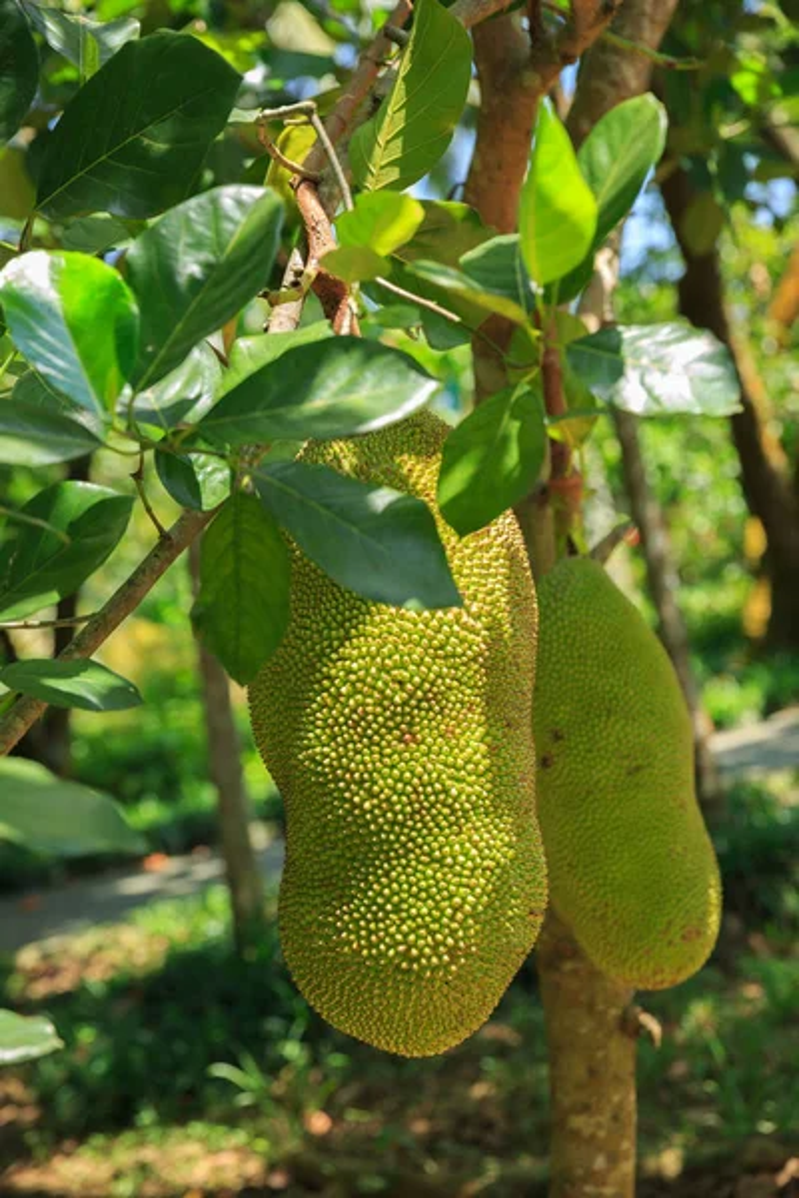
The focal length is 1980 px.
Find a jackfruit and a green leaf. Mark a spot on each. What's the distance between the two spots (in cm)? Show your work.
Jackfruit: pixel (406, 777), depth ≈ 139.3 cm
Green leaf: pixel (320, 394), depth ≈ 110.2 cm
Difference in the image plane ≈ 24.4 cm
Depth difference = 139.3 − 110.2 = 29.1 cm
Total distance = √(difference in the image plane² + depth difference²) = √(24.4² + 29.1²) = 38.0 cm
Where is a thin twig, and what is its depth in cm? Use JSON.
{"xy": [324, 144], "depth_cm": 130.3}
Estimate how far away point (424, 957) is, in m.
1.37
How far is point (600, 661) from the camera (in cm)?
173.9
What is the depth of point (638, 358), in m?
1.17
